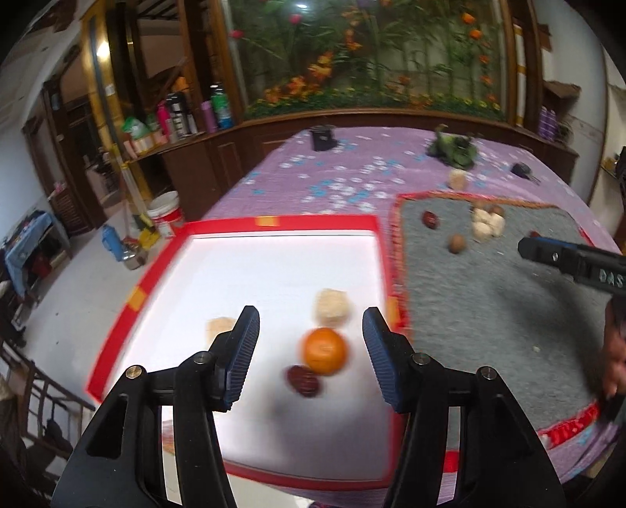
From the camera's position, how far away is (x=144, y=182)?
1648 mm

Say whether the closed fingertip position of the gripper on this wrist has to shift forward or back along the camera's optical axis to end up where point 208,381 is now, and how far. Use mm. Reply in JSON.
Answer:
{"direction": "back", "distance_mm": 65}

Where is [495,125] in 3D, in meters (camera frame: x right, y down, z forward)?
(1.151, -0.808, 0.993)

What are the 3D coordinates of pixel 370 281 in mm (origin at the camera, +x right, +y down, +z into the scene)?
(58, 25, 227)

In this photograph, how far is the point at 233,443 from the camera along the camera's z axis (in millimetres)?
123

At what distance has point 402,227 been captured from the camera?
0.288 meters

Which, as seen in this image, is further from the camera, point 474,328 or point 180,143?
point 180,143

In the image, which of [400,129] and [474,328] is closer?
[474,328]

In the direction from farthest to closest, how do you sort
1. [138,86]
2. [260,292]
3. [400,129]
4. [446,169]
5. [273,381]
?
[138,86], [400,129], [446,169], [260,292], [273,381]

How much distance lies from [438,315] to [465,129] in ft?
4.807

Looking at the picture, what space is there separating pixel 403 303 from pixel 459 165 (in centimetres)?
41.1

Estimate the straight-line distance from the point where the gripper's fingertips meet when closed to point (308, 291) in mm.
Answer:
96

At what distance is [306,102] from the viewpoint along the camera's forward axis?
4.096 ft

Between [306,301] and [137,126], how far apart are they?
2.010 m

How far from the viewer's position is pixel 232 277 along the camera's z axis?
0.254 meters

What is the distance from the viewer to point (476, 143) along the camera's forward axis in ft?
1.847

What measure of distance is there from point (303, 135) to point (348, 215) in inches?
21.85

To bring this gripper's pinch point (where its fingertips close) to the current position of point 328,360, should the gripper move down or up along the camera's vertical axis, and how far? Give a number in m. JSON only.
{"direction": "down", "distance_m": 0.034}

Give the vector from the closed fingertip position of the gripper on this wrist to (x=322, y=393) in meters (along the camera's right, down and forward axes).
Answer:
(0.009, 0.062, 0.019)

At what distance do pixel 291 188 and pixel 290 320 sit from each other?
290mm

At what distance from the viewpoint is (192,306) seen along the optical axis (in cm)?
22.6

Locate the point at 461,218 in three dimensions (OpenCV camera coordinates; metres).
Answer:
(0.213, -0.052, 0.288)

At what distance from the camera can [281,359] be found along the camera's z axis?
0.571 feet

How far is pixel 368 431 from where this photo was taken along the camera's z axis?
124mm

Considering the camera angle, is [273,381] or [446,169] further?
[446,169]

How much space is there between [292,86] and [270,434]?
1555mm

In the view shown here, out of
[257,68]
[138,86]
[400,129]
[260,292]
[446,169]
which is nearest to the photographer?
[260,292]
